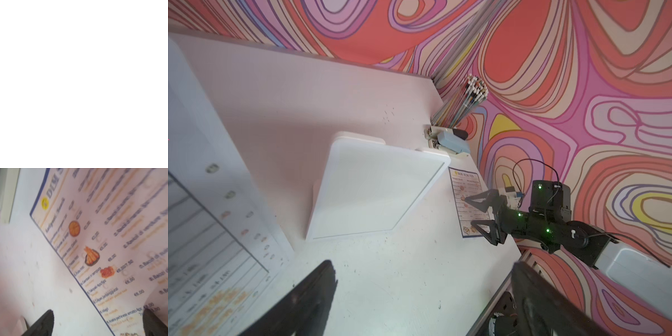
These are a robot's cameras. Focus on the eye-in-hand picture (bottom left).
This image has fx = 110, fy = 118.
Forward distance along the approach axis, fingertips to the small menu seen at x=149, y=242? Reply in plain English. Roughly 0.015 m.
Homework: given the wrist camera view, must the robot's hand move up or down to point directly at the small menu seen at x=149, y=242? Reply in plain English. Go up.
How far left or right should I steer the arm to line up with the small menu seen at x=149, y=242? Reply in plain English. 0.038 m to the right or so.
